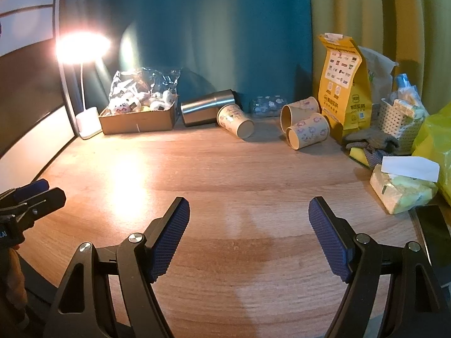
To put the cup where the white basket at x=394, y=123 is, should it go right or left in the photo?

right

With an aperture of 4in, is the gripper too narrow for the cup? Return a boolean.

false

